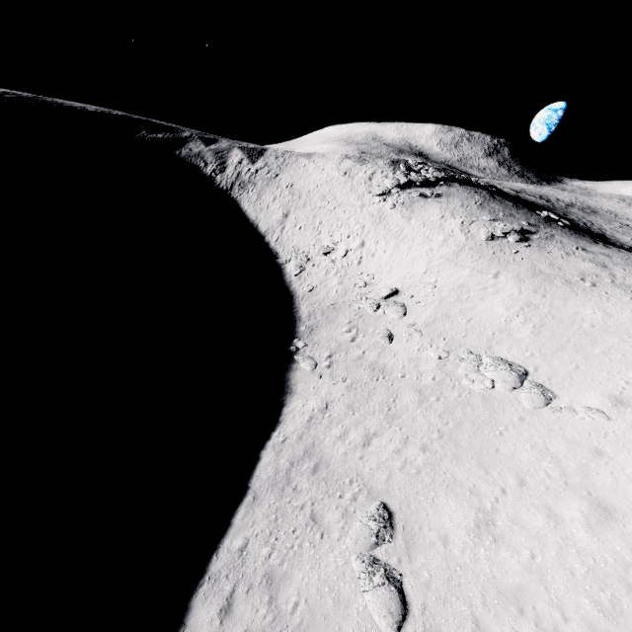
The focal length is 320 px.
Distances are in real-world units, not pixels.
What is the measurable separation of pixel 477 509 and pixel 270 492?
691cm

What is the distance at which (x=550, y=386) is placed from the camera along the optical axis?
1441 centimetres

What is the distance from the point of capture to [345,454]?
12.9 meters

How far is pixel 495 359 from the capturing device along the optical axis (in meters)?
16.5

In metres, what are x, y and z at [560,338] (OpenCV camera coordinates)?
(13.33, 1.21, 17.23)

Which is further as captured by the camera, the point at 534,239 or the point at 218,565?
the point at 534,239

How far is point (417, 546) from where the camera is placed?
30.1ft

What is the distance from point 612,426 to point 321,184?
3460 centimetres

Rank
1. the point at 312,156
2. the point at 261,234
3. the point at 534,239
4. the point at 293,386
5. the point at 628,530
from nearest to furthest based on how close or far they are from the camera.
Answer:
the point at 628,530, the point at 293,386, the point at 534,239, the point at 261,234, the point at 312,156

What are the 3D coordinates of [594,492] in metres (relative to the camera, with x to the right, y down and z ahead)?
(8.56, 5.41, 9.70)

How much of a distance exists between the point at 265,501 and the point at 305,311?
52.0 feet

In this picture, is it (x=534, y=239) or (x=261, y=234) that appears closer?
(x=534, y=239)

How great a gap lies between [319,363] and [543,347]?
12307 mm

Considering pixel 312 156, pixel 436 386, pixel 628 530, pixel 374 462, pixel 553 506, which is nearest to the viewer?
pixel 628 530

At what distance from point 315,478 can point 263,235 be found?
27571 millimetres

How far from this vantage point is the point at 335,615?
7.72 metres

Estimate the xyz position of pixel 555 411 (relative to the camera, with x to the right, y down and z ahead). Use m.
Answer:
(9.88, 3.93, 13.03)

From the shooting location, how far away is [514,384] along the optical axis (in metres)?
14.8

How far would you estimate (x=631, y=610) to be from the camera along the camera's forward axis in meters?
7.02

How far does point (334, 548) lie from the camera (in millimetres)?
9305

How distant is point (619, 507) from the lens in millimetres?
9133

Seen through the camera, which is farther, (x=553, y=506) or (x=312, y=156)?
(x=312, y=156)

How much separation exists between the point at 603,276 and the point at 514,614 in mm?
23209
